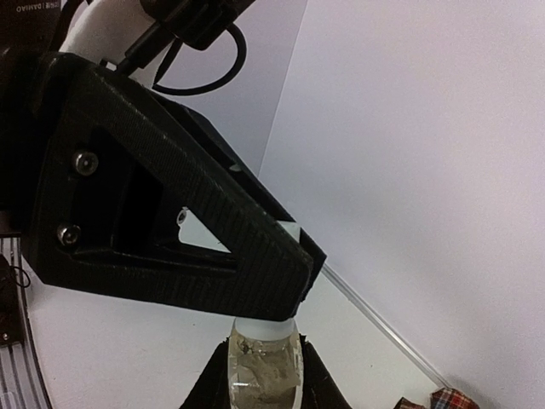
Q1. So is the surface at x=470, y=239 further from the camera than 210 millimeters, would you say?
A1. Yes.

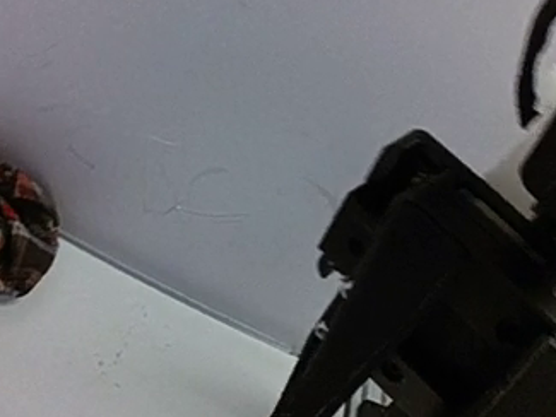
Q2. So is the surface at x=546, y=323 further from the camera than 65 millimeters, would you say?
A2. Yes.

